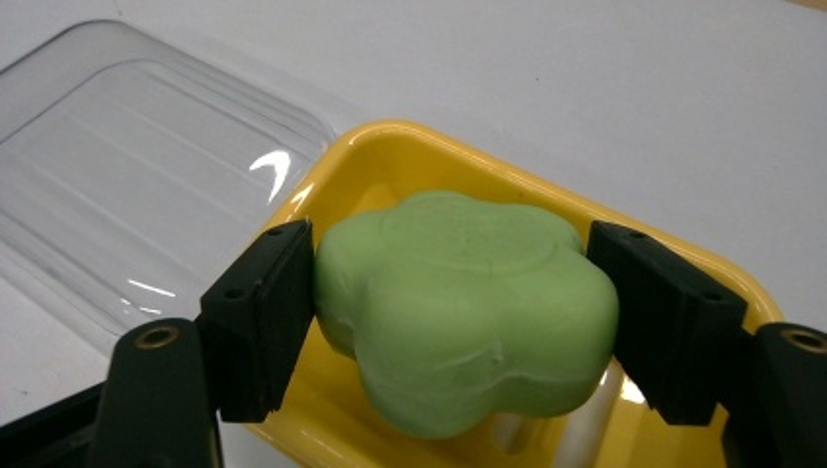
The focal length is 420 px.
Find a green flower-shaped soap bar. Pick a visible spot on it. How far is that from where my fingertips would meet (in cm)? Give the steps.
Where the fingertips would meet: at (445, 266), depth ≈ 11.2 cm
Green flower-shaped soap bar: at (467, 301), depth ≈ 7.1 cm
Ahead = object depth - fingertip depth = 7.1 - 11.2 = -4.1 cm
Right of the fingertips ≈ 0.0 cm
Down from the fingertips ≈ 0.3 cm
Total distance = √(ahead² + right² + down²) = √((-4.1)² + 0.0² + 0.3²) = 4.1 cm
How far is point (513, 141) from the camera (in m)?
0.17
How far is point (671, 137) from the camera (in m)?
0.18
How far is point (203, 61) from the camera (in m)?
0.19
